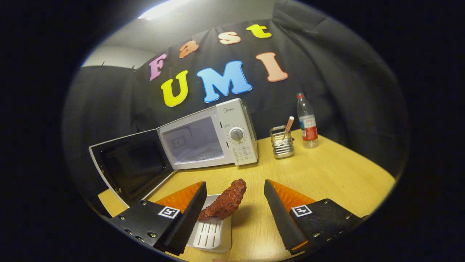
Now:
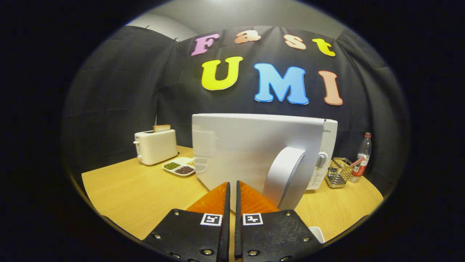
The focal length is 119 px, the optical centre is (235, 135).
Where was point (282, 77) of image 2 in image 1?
[222, 75]
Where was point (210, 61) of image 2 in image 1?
[165, 81]
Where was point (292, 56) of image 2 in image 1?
[229, 52]
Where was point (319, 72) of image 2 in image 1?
[256, 57]
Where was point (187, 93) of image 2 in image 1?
[157, 114]
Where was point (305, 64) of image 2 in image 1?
[241, 55]
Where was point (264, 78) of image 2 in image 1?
[207, 81]
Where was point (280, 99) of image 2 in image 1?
[225, 94]
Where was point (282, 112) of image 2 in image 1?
hidden
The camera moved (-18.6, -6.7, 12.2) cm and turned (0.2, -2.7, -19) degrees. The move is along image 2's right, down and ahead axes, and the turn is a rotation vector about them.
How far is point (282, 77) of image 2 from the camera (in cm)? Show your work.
In image 1: (222, 75)
Lens distortion: too large to triangulate
Depth by eye ≈ 61.7 cm
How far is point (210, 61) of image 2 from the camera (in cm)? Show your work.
In image 1: (165, 81)
Lens distortion: too large to triangulate
Depth by eye ≈ 73.1 cm
